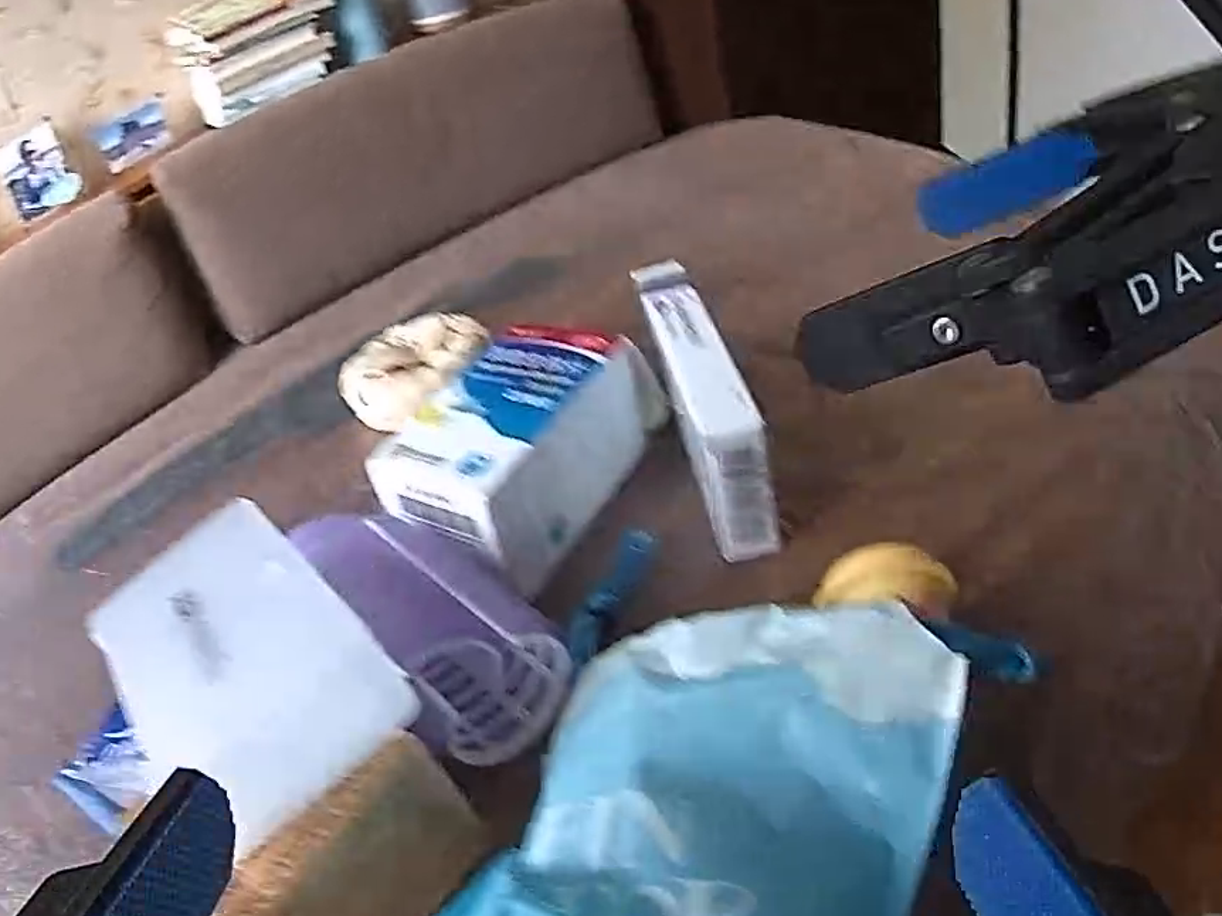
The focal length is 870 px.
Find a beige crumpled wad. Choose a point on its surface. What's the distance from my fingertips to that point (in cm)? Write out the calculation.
Where the fingertips would meet: pixel (588, 775), depth ≈ 13.1 cm
Beige crumpled wad: pixel (408, 352), depth ≈ 32.5 cm
Ahead = object depth − fingertip depth = 32.5 − 13.1 = 19.4 cm
Right of the fingertips ≈ -7.0 cm
Down from the fingertips ≈ -11.0 cm
Total distance = √(ahead² + right² + down²) = √(19.4² + (-7.0)² + (-11.0)²) = 23.4 cm
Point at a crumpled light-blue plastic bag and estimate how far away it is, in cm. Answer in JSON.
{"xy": [685, 898], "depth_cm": 12.8}
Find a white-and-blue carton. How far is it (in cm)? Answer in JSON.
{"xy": [515, 458], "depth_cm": 23.5}
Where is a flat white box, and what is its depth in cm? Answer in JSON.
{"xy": [245, 657], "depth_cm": 15.9}
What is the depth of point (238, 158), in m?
1.189
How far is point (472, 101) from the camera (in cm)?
137.8
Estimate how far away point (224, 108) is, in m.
1.299
